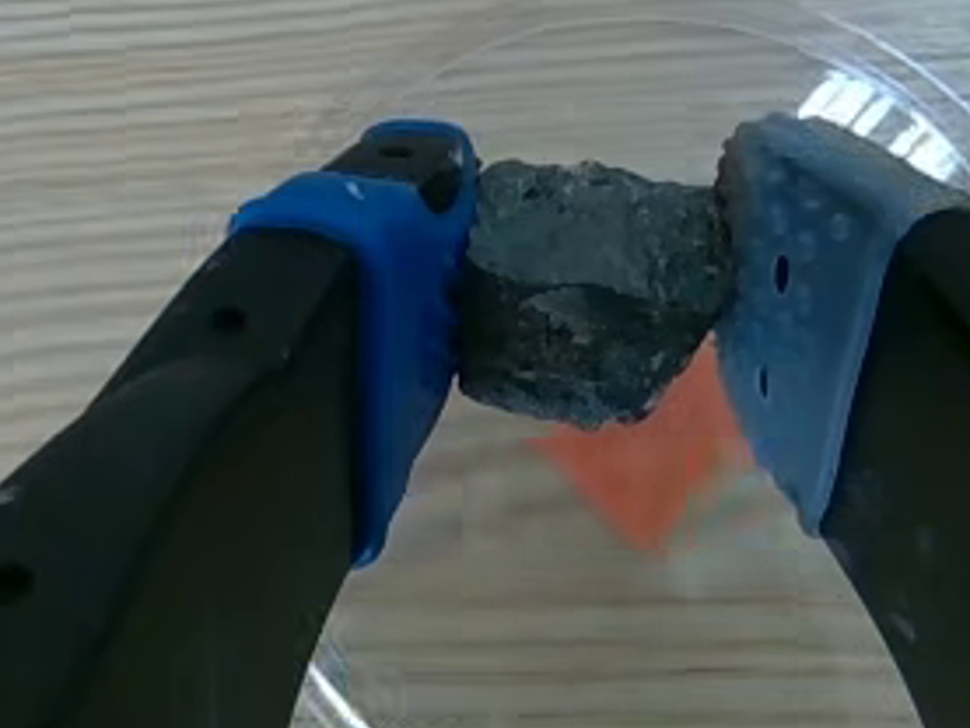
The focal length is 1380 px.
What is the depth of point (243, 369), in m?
0.098
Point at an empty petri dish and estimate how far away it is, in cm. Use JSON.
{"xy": [551, 701], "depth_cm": 14.4}
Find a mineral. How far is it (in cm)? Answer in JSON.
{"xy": [576, 274], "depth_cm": 13.6}
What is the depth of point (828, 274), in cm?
12.2
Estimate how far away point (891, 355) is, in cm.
11.4
